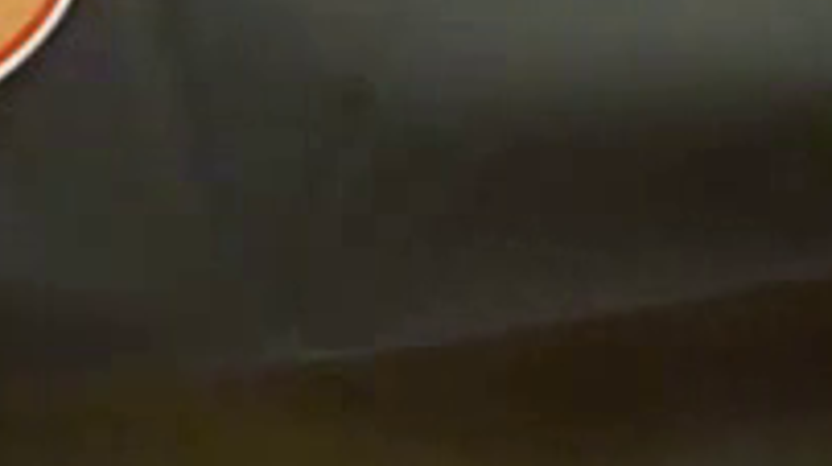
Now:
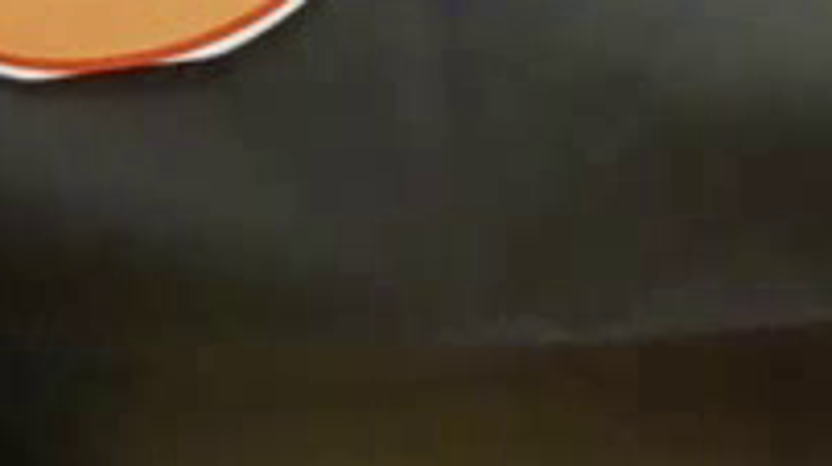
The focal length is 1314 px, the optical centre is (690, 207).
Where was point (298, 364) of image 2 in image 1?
[91, 396]
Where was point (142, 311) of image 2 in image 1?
out of view
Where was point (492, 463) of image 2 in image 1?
out of view
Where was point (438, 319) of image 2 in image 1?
[212, 343]
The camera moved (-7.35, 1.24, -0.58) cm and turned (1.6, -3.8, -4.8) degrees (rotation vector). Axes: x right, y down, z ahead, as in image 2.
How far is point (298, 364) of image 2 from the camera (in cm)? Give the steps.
In image 1: (91, 396)
Lens distortion: too large to triangulate
Depth ≈ 62.7 cm
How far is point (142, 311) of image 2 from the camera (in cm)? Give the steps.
In image 1: out of view, so can't triangulate
Depth ≈ 61.7 cm
